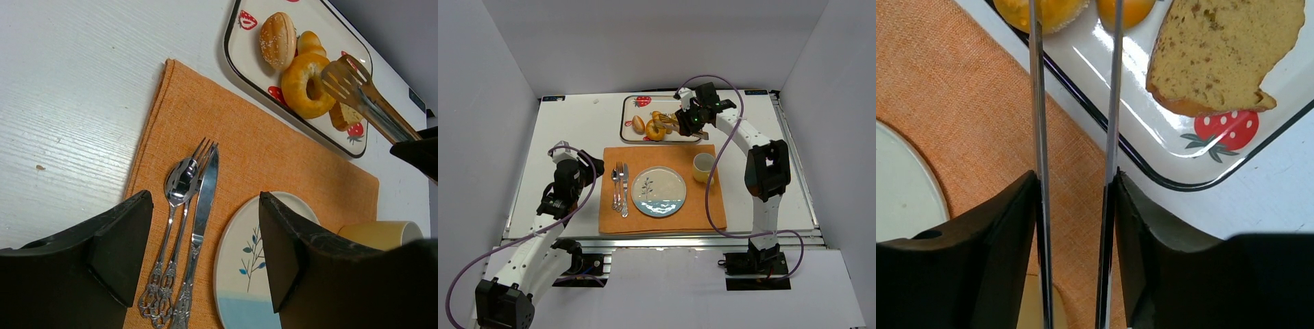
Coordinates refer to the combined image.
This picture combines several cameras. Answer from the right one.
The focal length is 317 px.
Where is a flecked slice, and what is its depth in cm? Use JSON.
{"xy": [1226, 24], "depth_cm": 21.2}
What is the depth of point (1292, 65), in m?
0.233
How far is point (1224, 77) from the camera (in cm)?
21.7
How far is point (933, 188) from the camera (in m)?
0.254
